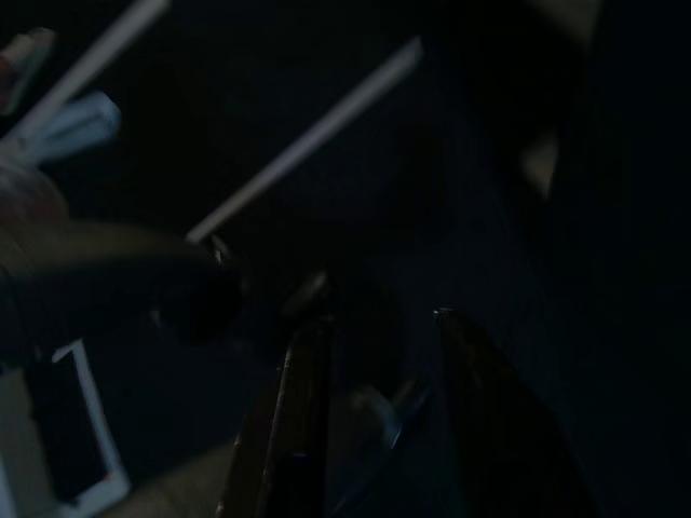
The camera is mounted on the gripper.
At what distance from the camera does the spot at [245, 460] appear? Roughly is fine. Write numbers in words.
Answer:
Sixty-six millimetres.
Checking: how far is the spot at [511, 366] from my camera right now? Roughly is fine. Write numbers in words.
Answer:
Eighty-four millimetres.
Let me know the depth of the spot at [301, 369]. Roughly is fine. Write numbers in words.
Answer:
Eighty-one millimetres.
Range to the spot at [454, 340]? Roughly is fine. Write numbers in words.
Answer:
Ninety-two millimetres.
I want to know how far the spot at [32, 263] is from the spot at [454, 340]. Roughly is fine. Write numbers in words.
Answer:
Three hundred twenty-six millimetres.
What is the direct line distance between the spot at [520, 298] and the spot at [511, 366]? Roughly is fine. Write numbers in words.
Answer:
Six hundred thirty-five millimetres.
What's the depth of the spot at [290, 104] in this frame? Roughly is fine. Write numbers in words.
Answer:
Eight hundred eighty-eight millimetres.
